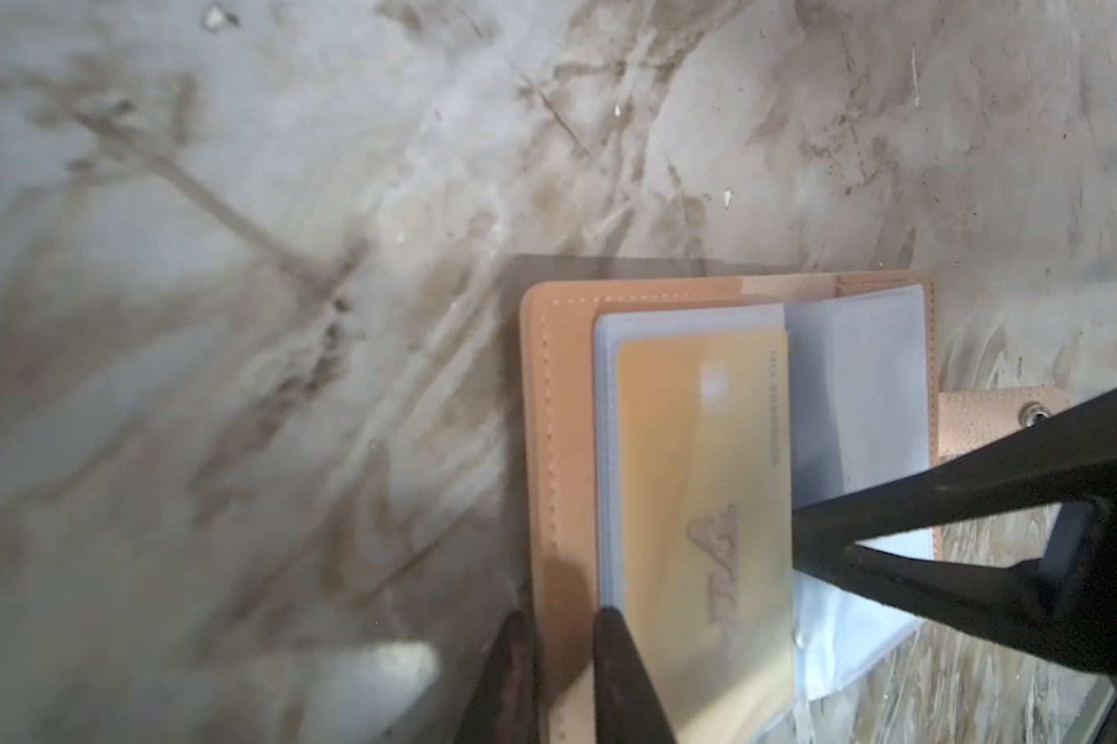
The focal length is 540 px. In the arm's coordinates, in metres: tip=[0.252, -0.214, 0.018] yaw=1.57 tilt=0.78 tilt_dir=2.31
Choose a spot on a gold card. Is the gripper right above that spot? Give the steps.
Gold card: at (699, 499)
Going straight down, the gripper lands at: (563, 639)
Error right in the picture: about 0.030 m
Error up in the picture: about 0.019 m
Picture right, in the arm's axes = (cos(yaw), sin(yaw)) = (cos(1.57), sin(1.57)) = (0.001, 1.000)
Picture up, in the arm's axes = (-sin(yaw), cos(yaw)) = (-1.000, 0.001)
Move = error right * picture right + error up * picture up = 0.030 * (0.001, 1.000) + 0.019 * (-1.000, 0.001) = (-0.019, 0.030) m
New position = tip + move = (0.252, -0.214) + (-0.019, 0.030) = (0.233, -0.184) m
Length of the move = sqrt((-0.019)^2 + 0.030^2) = 0.036 m
Lined up (within 0.02 m)? 0.036 >= 0.02, so no
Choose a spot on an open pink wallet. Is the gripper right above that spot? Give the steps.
Open pink wallet: at (557, 466)
Going straight down, the gripper lands at: (563, 639)
Error right in the picture: about -0.002 m
Error up in the picture: about 0.028 m
Picture right, in the arm's axes = (cos(yaw), sin(yaw)) = (cos(1.57), sin(1.57)) = (0.001, 1.000)
Picture up, in the arm's axes = (-sin(yaw), cos(yaw)) = (-1.000, 0.001)
Move = error right * picture right + error up * picture up = -0.002 * (0.001, 1.000) + 0.028 * (-1.000, 0.001) = (-0.028, -0.002) m
New position = tip + move = (0.252, -0.214) + (-0.028, -0.002) = (0.224, -0.216) m
Length of the move = sqrt((-0.028)^2 + (-0.002)^2) = 0.028 m
Lined up (within 0.02 m)? 0.028 >= 0.02, so no
